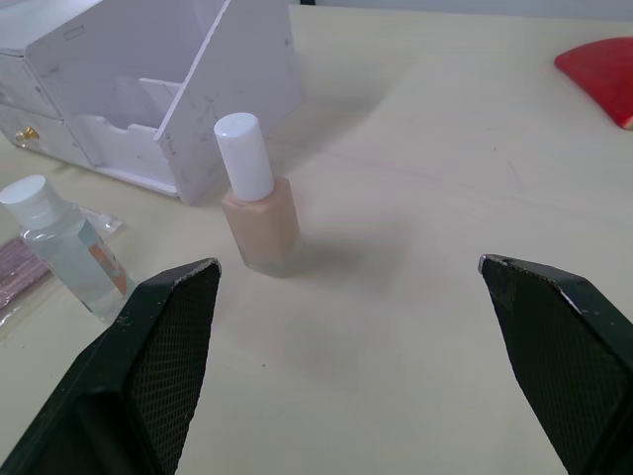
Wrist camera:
1. What margin of depth does the beige bottle located at 259,203 have over the surface at 545,297 in cm?
Roughly 15.1 cm
2. Give the depth of the surface at 232,95 relative to the camera. Report lengths in cm.
Roughly 32.8 cm
3. Let me know the depth of the surface at 179,107. Report lengths in cm.
Roughly 28.4 cm
4. Let me know the depth of the surface at 197,270. Report lengths in cm.
Roughly 8.3 cm
